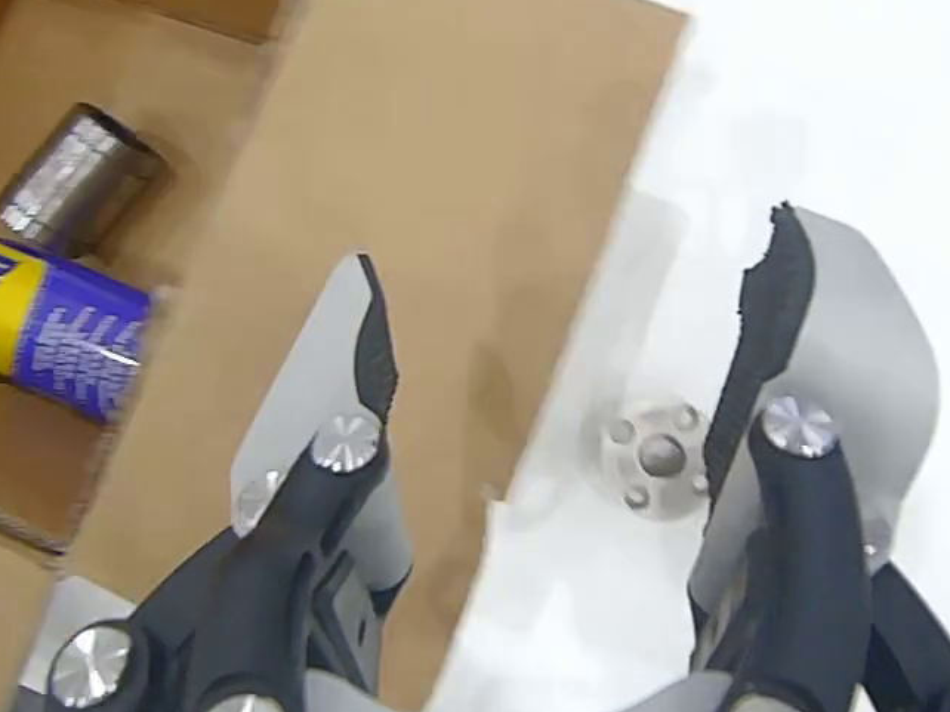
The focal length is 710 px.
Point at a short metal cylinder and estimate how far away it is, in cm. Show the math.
Location: (80, 178)
Endpoints: (30, 244), (129, 129)
Apparent span = sqrt((129 - 30)^2 + (244 - 129)^2) = 152 px
Actual span: about 7.8 cm
Distance = focal length * actual span / apparent span = 710 * 7.8 / 152 = 36.4 cm
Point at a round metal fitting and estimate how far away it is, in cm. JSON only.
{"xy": [660, 459], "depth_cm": 33.2}
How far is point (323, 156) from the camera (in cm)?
22.1
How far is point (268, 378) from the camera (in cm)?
21.4
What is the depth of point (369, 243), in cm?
21.4
